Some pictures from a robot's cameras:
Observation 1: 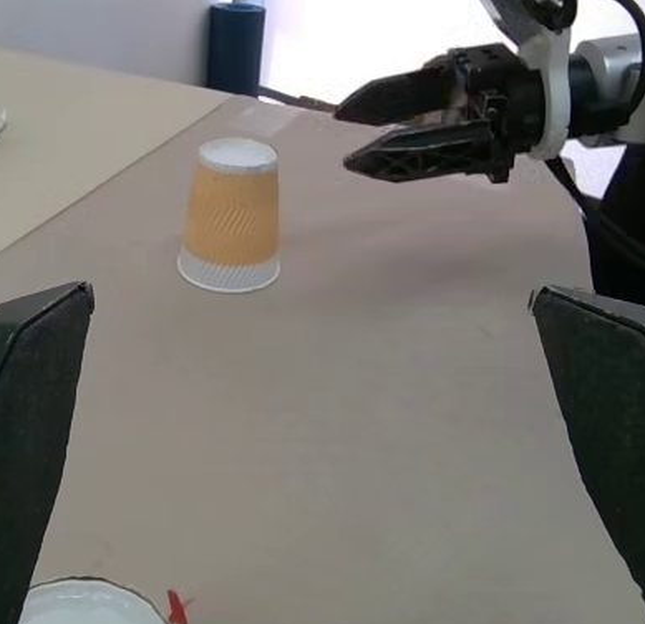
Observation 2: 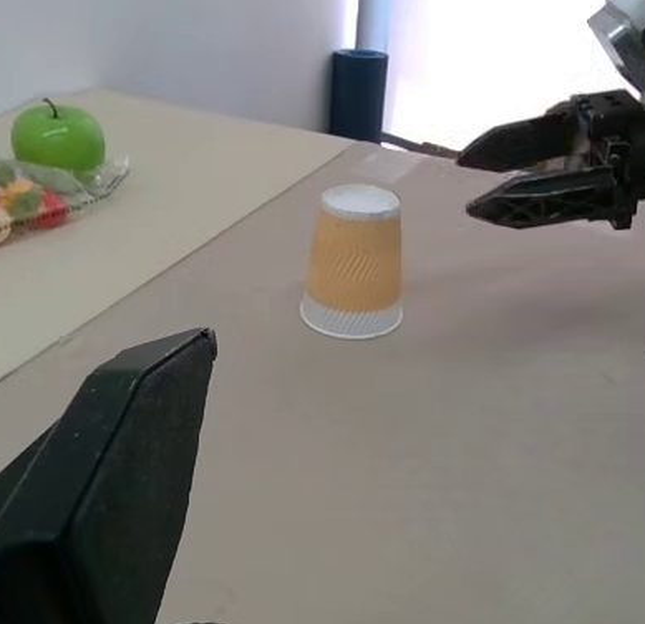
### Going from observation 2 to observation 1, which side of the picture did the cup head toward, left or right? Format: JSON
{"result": "left"}

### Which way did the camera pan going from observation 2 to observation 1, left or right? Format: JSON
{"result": "right"}

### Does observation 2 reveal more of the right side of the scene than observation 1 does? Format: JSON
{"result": "no"}

